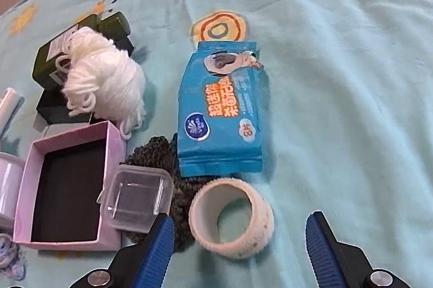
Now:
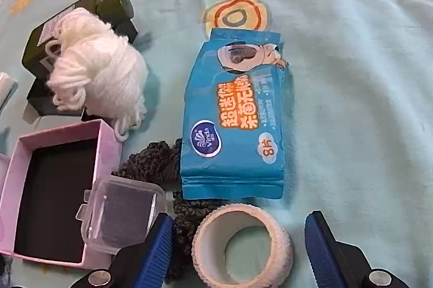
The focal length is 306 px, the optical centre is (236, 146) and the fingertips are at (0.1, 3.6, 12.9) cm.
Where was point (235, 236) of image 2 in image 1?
[225, 208]
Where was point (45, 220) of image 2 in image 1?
[59, 212]
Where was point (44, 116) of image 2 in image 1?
[52, 124]
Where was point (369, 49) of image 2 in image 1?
[333, 49]
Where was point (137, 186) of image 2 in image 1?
[145, 172]
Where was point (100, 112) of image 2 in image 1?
[107, 115]
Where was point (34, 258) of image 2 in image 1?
[52, 243]
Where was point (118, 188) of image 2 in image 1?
[129, 175]
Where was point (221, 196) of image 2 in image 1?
[212, 172]
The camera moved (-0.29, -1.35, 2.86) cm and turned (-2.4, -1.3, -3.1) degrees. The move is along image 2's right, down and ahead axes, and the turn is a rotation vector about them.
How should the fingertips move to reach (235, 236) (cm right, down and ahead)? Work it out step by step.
In image 1: (225, 208)
Lens distortion: small
With the camera's turn undone = (225, 208) rotated by (2.4, 1.3, 3.1) degrees = (229, 194)
Disparity in y = 194 - 236 = -42 px
Pixels from centre = 194 - 146 = 48 px
Depth = (focal length * move down - pixels from centre * move ahead) / disparity = (306 * (-1.35) - 48 * 2.86) / (-42) = (-413.1 - 137.28) / (-42) = -550.38 / (-42) = 13.1 cm
Right of the camera: about 0.0 cm
Down from the camera: about 4.0 cm
From the fingertips = (right, down, depth) - fingertips = (0.0, 4.0, 13.1) - (0.1, 3.6, 12.9) = (-0.1, 0.4, 0.2) cm
Would closing now pinch that exact spot? yes
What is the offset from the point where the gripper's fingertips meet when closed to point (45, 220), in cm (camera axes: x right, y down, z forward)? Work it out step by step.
In image 1: (59, 212)
Lens distortion: too large to triangulate
Depth: about 15.1 cm
Right of the camera: about -11.2 cm
Down from the camera: about 4.4 cm
From the fingertips = (right, down, depth) - fingertips = (-11.2, 4.4, 15.1) - (0.1, 3.6, 12.9) = (-11.3, 0.8, 2.2) cm
Would closing now pinch that exact spot? no
